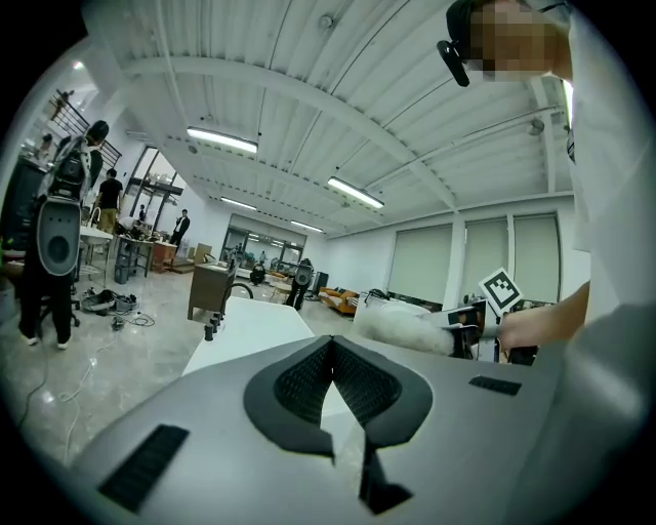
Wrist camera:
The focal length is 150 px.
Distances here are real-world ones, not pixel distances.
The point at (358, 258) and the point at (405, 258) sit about 1.76 m from each other.
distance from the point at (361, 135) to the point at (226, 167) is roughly 3.14 m
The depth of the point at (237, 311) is 1.20 m.
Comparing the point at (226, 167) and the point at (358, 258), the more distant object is the point at (358, 258).
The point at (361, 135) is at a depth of 1.71 m.
